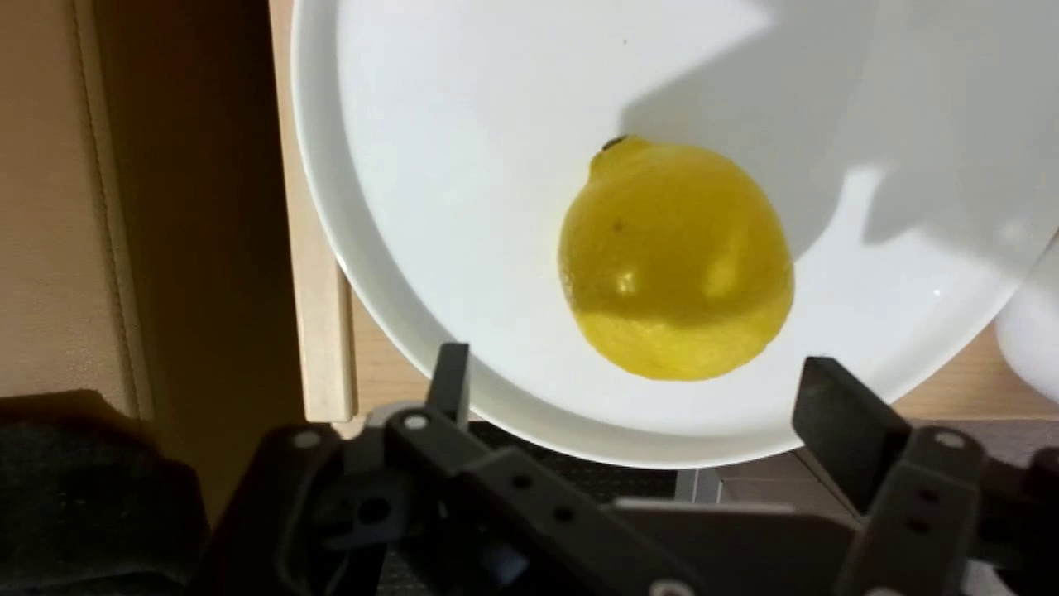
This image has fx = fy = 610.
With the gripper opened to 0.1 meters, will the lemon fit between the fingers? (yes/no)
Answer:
Yes.
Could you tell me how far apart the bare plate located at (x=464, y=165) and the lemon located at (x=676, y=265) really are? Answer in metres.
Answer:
Roughly 0.083 meters.
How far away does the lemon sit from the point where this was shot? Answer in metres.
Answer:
Roughly 0.154 meters.
